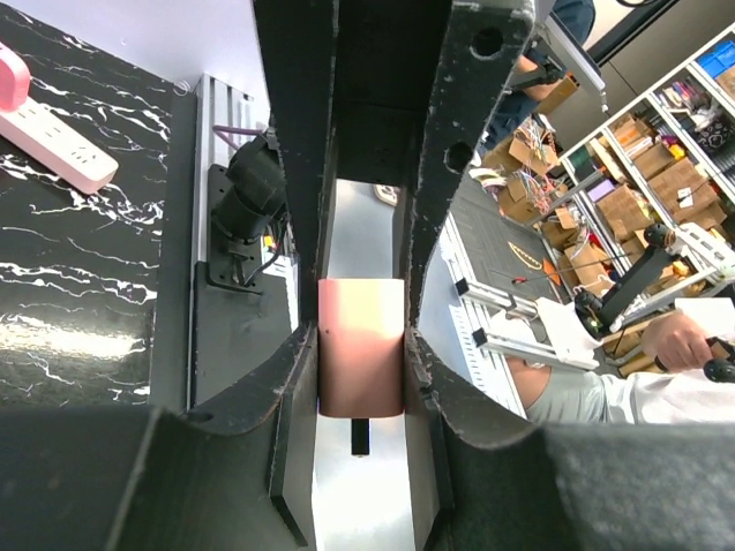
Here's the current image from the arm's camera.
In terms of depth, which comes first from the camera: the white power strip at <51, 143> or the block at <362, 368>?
the block

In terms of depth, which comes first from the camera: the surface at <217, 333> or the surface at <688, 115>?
the surface at <217, 333>

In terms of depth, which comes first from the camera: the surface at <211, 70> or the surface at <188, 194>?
the surface at <188, 194>

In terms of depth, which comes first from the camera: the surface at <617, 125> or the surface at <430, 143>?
the surface at <430, 143>

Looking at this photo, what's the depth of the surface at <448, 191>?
5.5 inches

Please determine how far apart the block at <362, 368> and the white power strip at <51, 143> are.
19.2 inches

